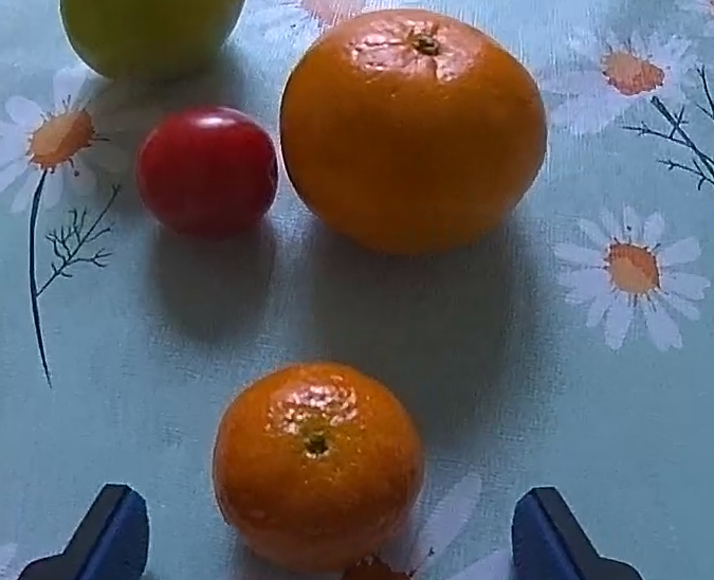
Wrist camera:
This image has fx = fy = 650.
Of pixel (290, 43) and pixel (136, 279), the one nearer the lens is pixel (136, 279).
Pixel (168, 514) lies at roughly 0.126 m from the camera.
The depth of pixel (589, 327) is 0.144 m.
